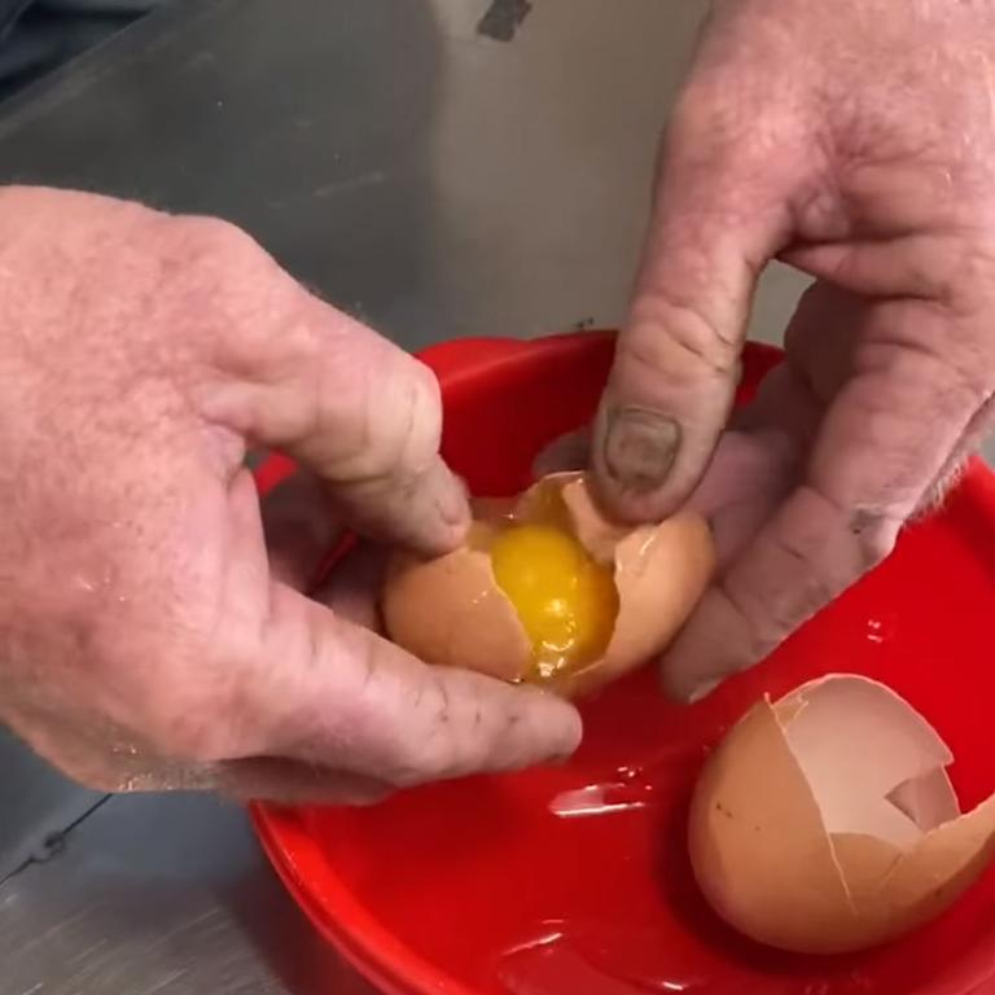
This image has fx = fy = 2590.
what depth is the egg yolk at (556, 595) at
1: 30.9 in
2: 17.9 in
Answer:
2
What's the length of the vector from the surface at (483, 365) to the cracked egg at (549, 590)?
1: 3.5 in
2: 2.4 in
3: 1.7 in
4: 1.2 in
Answer:
2
In terms of distance from the camera, does the surface at (434, 546) exceed the surface at (600, 844)?
1: No
2: Yes
Answer:
1
How far is the surface at (483, 365) from where the picture was taken?
1: 37.8 in
2: 140.8 in
3: 72.9 in
4: 19.6 in
Answer:
4
